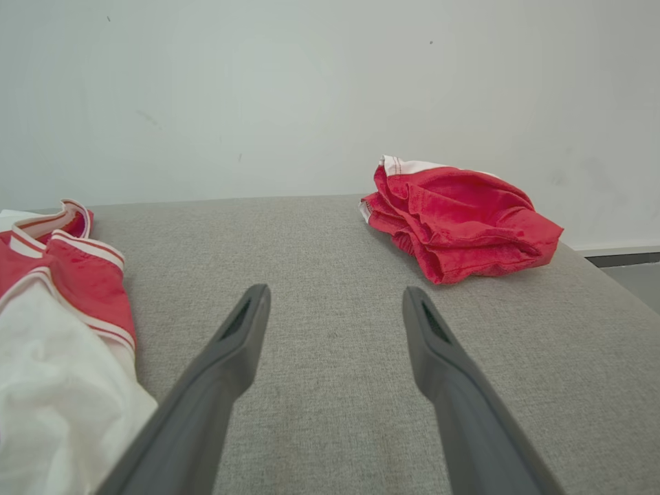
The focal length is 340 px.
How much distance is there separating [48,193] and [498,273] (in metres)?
0.840

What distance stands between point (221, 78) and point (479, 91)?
1.674ft

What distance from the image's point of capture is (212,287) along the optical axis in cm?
27.4

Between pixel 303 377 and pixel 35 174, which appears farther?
pixel 35 174

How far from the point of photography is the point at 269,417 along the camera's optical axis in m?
0.189

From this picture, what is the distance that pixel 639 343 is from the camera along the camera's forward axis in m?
0.239

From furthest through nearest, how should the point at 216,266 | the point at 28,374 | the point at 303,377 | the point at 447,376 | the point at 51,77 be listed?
the point at 51,77
the point at 216,266
the point at 303,377
the point at 28,374
the point at 447,376

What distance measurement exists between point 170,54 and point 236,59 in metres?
0.112

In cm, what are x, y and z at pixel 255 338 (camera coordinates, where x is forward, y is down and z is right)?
(9.3, 2.5, -2.0)

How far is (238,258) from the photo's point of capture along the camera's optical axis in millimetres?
310

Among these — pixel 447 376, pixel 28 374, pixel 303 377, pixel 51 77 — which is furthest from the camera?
pixel 51 77

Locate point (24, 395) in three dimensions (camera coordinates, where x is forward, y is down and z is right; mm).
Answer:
(146, 65, -135)

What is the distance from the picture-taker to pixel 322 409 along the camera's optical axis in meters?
0.193

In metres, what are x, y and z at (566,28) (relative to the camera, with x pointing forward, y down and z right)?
(0.633, -0.438, 0.471)

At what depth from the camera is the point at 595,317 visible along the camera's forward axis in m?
0.260

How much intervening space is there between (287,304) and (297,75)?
0.519m

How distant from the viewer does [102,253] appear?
0.250 meters

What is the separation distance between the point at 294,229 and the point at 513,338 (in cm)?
22.7

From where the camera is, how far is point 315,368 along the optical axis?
0.701 ft

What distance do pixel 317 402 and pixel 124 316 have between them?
5.49 inches

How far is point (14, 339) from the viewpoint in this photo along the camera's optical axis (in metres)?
0.160

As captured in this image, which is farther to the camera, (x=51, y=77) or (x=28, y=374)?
(x=51, y=77)

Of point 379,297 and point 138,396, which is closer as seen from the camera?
point 138,396
